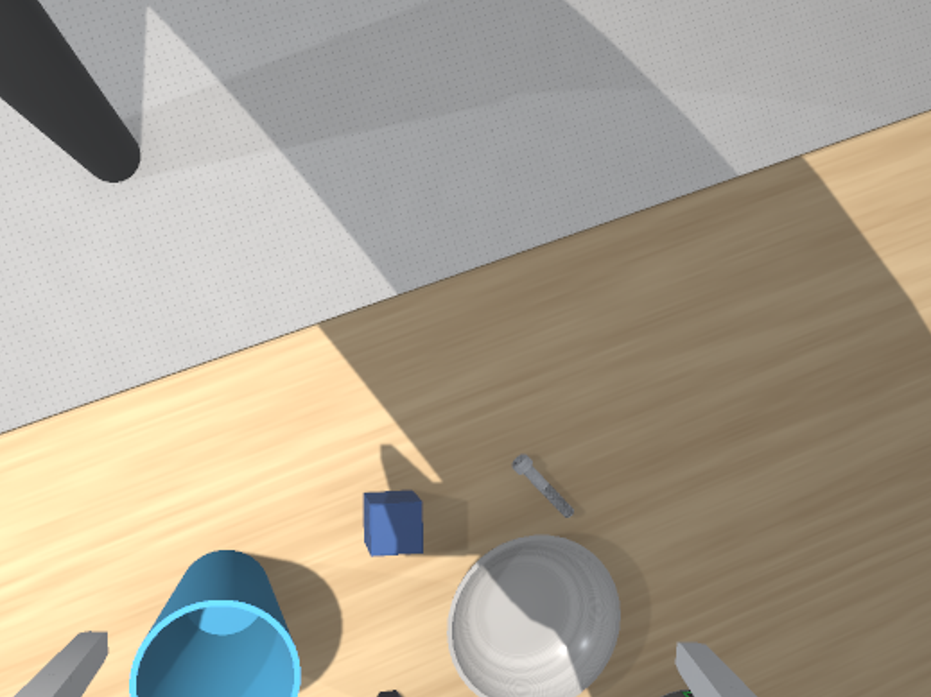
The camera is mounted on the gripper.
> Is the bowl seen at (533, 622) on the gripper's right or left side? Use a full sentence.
Relative to the gripper, the bowl seen at (533, 622) is on the right.
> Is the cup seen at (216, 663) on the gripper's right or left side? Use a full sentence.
Relative to the gripper, the cup seen at (216, 663) is on the left.
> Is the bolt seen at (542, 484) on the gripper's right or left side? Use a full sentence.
Relative to the gripper, the bolt seen at (542, 484) is on the right.
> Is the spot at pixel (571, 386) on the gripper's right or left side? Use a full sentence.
Relative to the gripper, the spot at pixel (571, 386) is on the right.
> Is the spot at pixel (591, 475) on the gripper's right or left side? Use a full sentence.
Relative to the gripper, the spot at pixel (591, 475) is on the right.
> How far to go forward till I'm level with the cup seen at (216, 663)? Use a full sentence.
Along where the gripper points, the separation between its tips and the cup seen at (216, 663) is 26.8 cm.
